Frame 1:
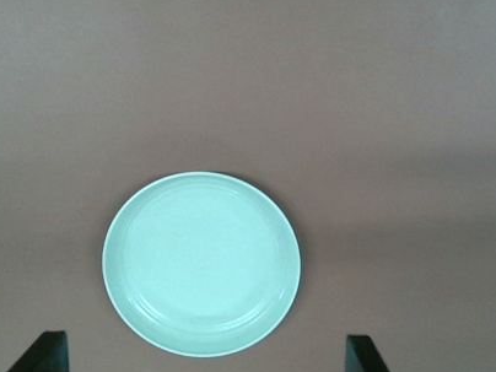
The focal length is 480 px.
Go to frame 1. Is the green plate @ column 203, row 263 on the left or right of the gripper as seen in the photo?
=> Left
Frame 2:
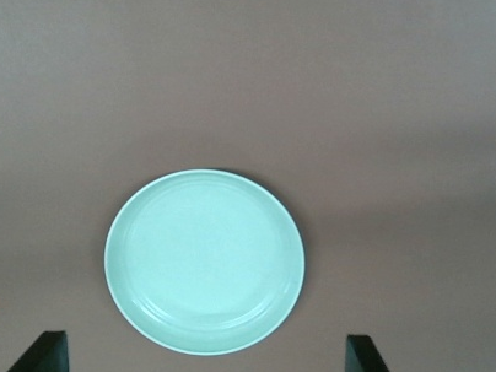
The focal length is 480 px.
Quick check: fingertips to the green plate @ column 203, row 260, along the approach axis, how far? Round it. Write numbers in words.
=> Thirty-two centimetres
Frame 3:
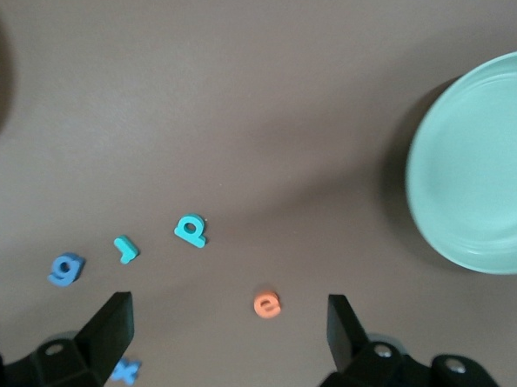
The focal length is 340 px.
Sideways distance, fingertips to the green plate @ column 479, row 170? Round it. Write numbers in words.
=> Right by twenty-two centimetres
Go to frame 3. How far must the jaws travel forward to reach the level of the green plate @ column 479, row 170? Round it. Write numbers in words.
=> Fifteen centimetres
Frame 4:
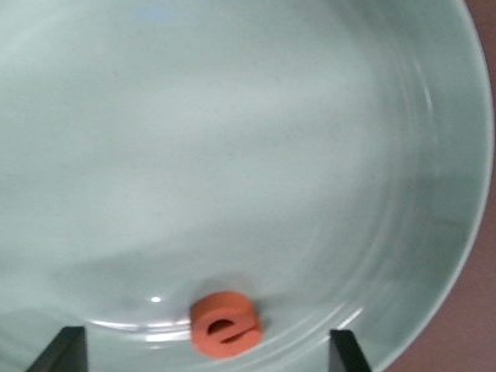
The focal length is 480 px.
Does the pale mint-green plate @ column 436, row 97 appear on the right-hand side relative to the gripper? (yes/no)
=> Yes
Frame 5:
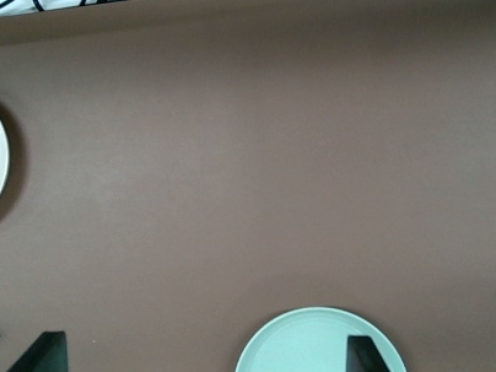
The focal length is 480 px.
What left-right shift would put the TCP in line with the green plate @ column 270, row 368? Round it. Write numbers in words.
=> Right by five centimetres
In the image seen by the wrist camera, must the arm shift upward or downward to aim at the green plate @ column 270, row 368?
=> Down
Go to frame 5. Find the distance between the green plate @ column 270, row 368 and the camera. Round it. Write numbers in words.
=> Fifty-six centimetres
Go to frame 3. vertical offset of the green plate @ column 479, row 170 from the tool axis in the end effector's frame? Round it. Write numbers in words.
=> Up by five centimetres
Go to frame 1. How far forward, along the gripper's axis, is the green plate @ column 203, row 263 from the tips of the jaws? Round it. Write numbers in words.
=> Thirty-three centimetres
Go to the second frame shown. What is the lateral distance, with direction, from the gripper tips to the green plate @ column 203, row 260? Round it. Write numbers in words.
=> Left by three centimetres
